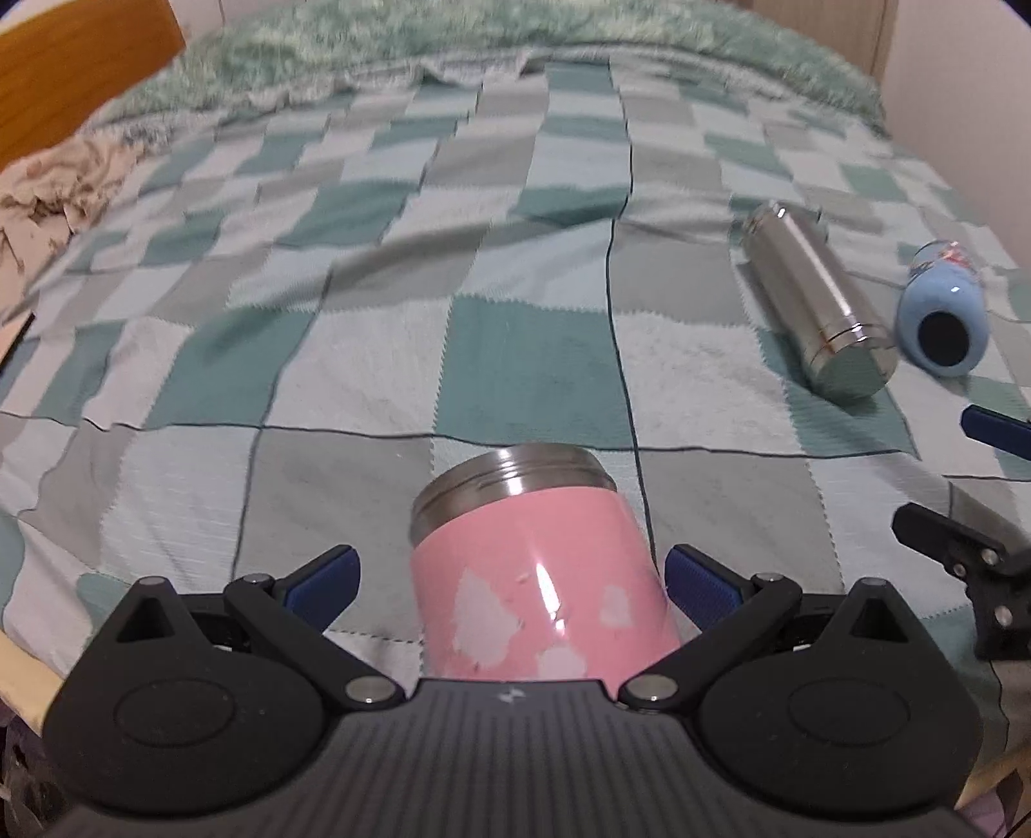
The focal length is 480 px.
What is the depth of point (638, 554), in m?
0.130
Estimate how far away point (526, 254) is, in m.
0.330
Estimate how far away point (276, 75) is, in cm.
67.1
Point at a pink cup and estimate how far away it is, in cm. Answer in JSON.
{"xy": [535, 574], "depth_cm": 11.8}
